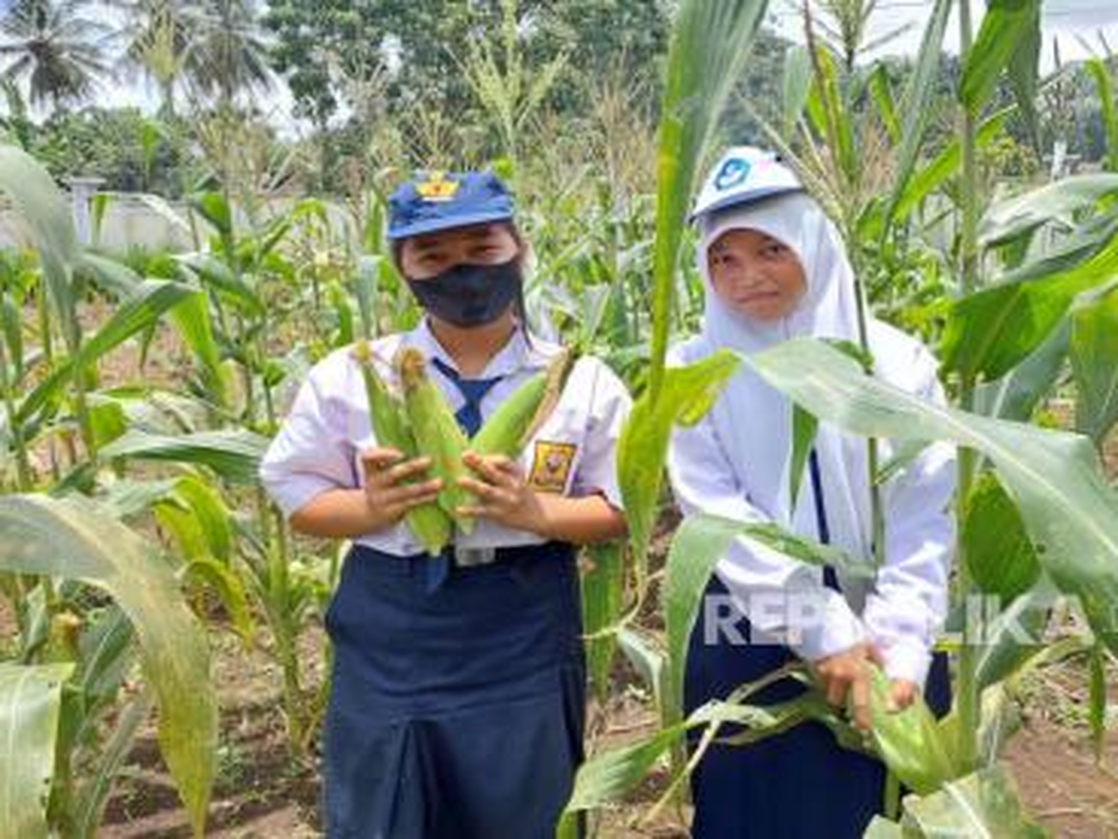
The black face mask located at (469, 293) sits 7.3 feet from the camera.
The blue cap located at (448, 202) has a depth from the camera of 7.1 feet.
Along the camera's viewing axis, the white hijab located at (764, 402) is 7.1 feet out.
The corn cob located at (402, 442) appears at a camera distance of 7.0 feet.
